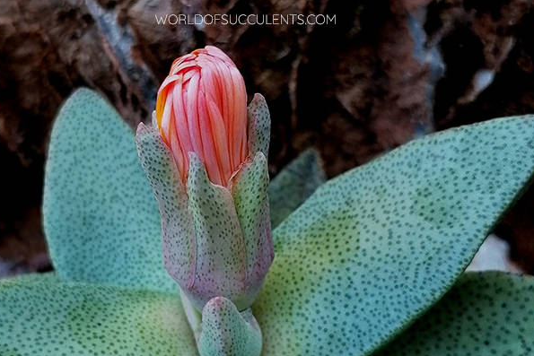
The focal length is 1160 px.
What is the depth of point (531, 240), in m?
0.154
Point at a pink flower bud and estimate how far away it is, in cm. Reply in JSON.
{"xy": [205, 114], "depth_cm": 11.7}
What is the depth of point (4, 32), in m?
0.162
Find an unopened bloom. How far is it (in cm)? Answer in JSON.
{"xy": [210, 179], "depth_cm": 12.2}
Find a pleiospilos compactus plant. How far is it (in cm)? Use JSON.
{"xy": [265, 349], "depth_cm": 13.4}
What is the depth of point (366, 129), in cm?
16.0
